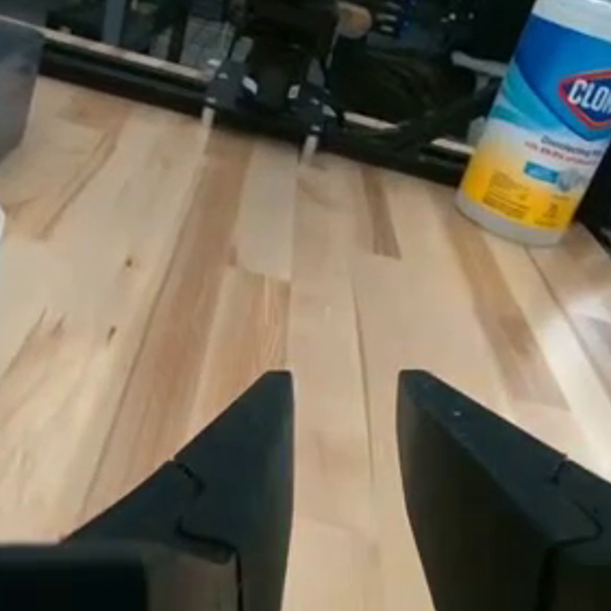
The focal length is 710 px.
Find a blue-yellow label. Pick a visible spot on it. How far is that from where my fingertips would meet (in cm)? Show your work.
Where the fingertips would meet: at (350, 408), depth ≈ 11.0 cm
Blue-yellow label: at (557, 94), depth ≈ 59.0 cm
Ahead = object depth - fingertip depth = 59.0 - 11.0 = 48.0 cm
Right of the fingertips ≈ 21.9 cm
Down from the fingertips ≈ -17.9 cm
Straight-line distance = √(ahead² + right² + down²) = √(48.0² + 21.9² + (-17.9)²) = 55.7 cm
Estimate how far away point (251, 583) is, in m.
0.063
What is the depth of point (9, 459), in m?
0.279
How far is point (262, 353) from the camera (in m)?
0.390
